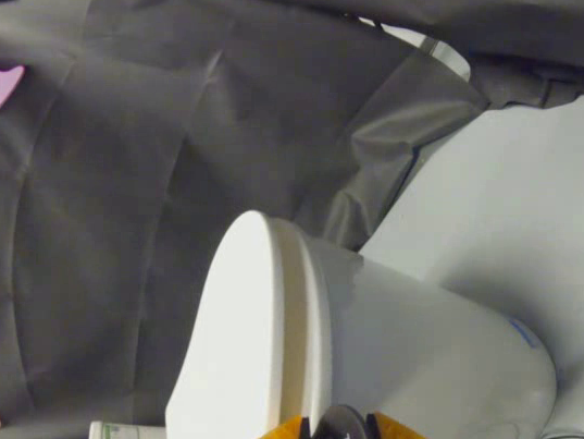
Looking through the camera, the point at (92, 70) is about 0.69 m away.
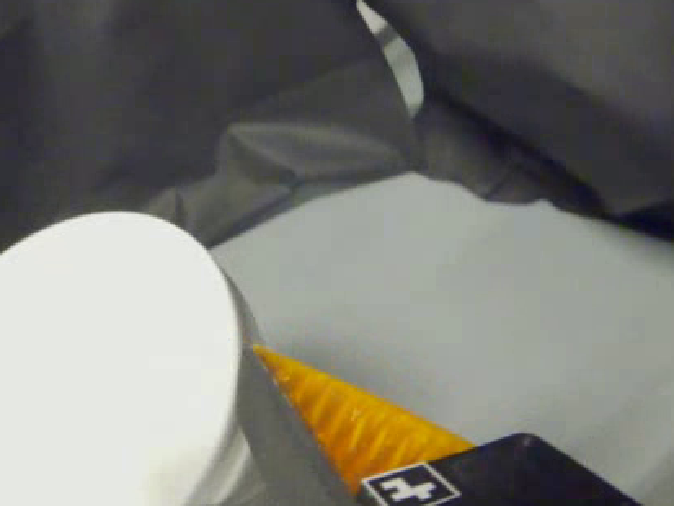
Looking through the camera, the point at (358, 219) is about 0.97 m away.
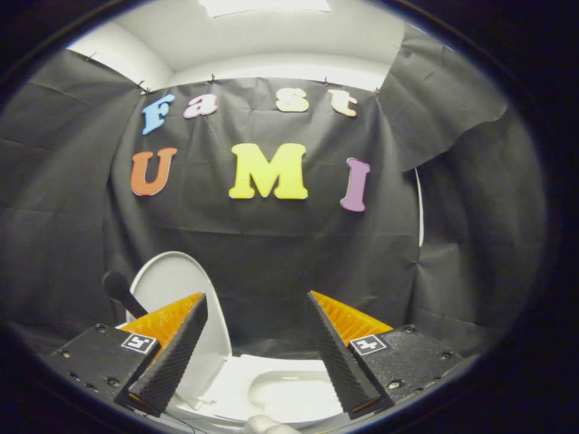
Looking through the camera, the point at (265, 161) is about 0.93 m away.
